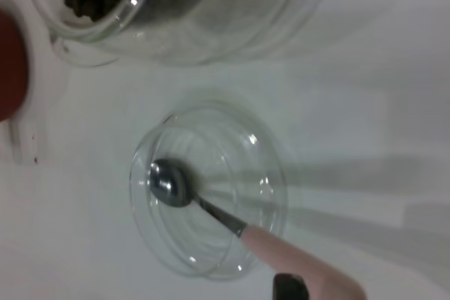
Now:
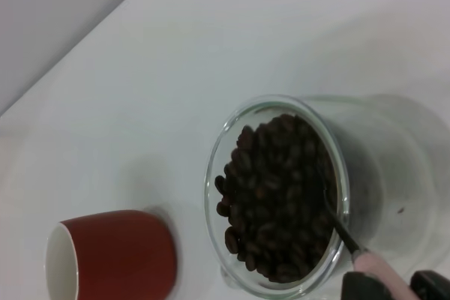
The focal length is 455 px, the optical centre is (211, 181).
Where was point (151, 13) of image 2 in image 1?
out of view
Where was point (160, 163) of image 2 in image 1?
out of view
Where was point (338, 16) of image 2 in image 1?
out of view
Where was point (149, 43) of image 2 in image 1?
out of view
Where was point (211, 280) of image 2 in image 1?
[65, 84]
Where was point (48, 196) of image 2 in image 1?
out of view
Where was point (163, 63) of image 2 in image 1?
out of view
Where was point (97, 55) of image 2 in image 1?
out of view
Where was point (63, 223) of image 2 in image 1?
out of view
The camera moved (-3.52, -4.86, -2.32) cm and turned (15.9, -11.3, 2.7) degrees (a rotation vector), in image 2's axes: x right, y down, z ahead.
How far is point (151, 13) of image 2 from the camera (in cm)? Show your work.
Match in image 1: out of view, so can't triangulate
Depth by eye ≈ 41.7 cm
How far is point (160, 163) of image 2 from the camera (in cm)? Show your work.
Match in image 1: out of view, so can't triangulate
Depth by eye ≈ 40.8 cm
